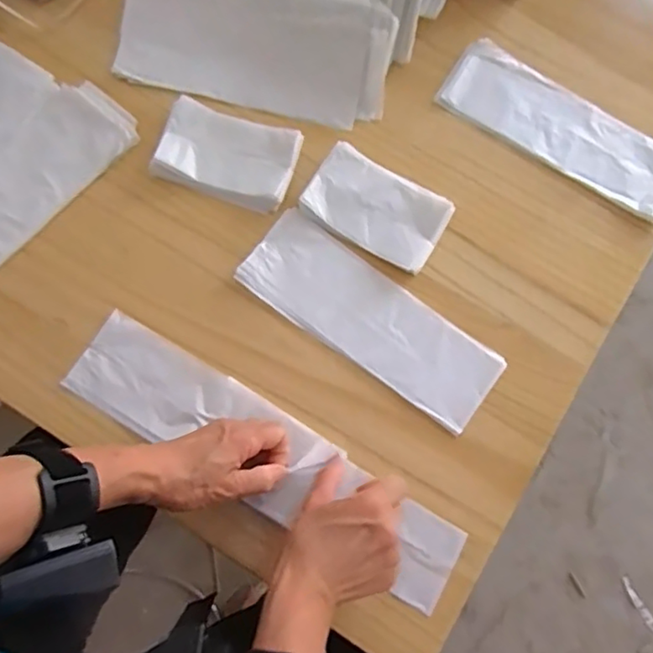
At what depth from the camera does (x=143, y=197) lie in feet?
1.918

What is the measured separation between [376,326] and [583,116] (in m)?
0.312

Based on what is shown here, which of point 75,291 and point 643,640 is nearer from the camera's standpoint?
point 75,291

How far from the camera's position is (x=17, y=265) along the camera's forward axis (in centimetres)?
56.6

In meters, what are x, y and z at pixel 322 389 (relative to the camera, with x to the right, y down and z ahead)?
(-0.003, 0.056, 0.549)

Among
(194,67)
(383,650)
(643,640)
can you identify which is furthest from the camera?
(643,640)

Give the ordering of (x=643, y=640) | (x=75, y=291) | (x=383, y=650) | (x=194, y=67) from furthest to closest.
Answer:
(x=643, y=640) > (x=194, y=67) > (x=75, y=291) > (x=383, y=650)

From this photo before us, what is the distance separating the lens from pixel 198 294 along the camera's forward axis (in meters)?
0.565

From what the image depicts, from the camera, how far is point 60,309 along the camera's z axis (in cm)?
55.7

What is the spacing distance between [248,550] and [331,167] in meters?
0.351

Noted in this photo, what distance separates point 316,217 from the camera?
1.905 feet

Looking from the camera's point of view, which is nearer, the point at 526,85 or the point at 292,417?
the point at 292,417

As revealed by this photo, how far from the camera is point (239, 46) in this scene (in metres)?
0.614

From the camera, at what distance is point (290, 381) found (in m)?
0.553

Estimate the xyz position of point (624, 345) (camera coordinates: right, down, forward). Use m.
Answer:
(0.510, 0.032, 1.059)

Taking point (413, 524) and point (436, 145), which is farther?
point (436, 145)

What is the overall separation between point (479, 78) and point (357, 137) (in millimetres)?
141

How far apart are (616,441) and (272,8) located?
2.734 ft

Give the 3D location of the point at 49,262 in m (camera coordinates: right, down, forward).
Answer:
(-0.255, -0.059, 0.570)

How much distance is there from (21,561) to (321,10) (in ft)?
1.725

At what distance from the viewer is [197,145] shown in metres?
0.595

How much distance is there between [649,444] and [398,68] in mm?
744

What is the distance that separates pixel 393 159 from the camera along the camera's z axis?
1.996 feet
